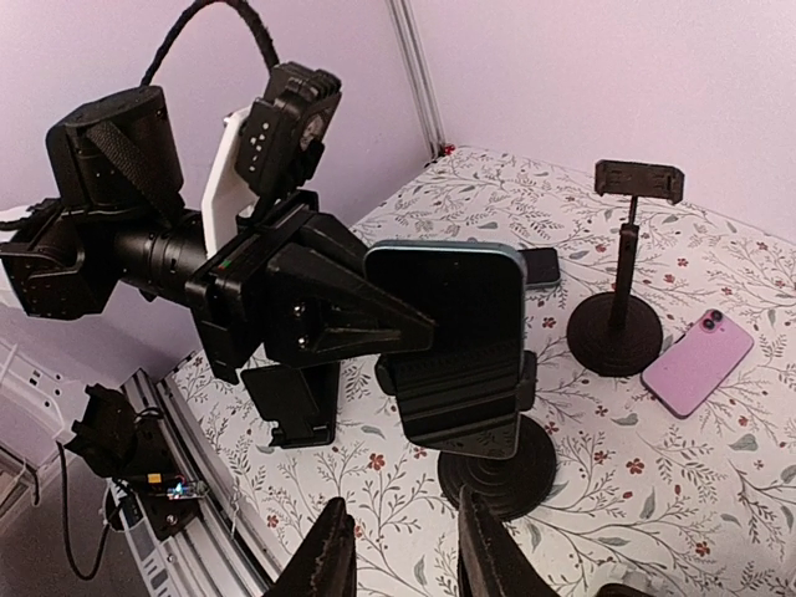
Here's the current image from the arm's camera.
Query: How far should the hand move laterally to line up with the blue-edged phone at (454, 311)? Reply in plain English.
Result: The left-right offset of the blue-edged phone at (454, 311) with respect to the end effector is 2.3 cm to the right.
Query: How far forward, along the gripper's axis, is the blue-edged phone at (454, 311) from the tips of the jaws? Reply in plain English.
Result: The axial distance from the jaws to the blue-edged phone at (454, 311) is 10.3 cm.
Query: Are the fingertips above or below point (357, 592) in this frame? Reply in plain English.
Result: In the frame, the fingertips are above point (357, 592).
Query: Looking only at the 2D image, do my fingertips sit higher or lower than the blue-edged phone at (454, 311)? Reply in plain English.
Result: In the 2D image, the fingertips appear lower than the blue-edged phone at (454, 311).
